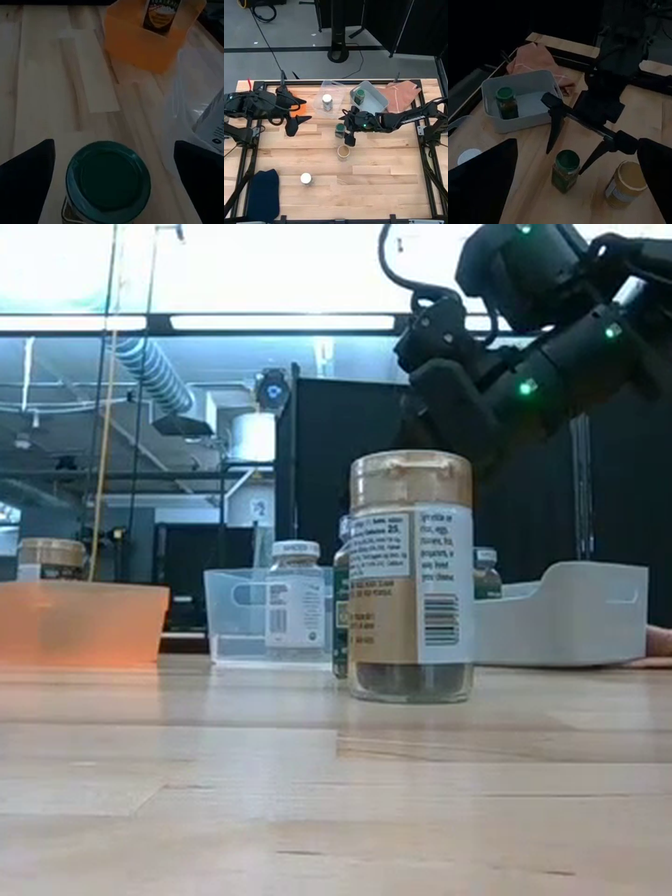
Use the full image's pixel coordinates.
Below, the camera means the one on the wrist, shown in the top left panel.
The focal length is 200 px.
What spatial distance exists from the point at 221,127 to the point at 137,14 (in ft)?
0.916

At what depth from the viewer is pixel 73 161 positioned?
0.107 metres

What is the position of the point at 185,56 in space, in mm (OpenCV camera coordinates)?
(133, -102, 380)

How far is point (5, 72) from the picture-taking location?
288mm

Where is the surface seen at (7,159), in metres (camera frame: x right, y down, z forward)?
(-0.111, 0.051, 0.208)

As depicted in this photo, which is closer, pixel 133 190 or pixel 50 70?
pixel 133 190

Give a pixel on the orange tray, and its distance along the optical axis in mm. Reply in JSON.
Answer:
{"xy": [137, 43], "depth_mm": 313}

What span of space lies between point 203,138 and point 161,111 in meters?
0.065

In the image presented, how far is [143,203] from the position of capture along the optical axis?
0.102 meters

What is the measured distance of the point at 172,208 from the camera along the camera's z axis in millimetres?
205

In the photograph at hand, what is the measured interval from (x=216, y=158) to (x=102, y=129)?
0.177 m

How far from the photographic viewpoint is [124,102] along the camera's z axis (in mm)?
286

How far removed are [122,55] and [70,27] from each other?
13.0cm

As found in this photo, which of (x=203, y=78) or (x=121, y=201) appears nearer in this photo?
(x=121, y=201)

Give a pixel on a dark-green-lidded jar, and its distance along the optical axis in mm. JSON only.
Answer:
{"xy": [108, 180], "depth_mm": 104}

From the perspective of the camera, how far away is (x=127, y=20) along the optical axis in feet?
1.220

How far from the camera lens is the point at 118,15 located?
34.1 centimetres

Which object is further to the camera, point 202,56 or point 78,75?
point 202,56

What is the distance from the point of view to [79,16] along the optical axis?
41.9 cm
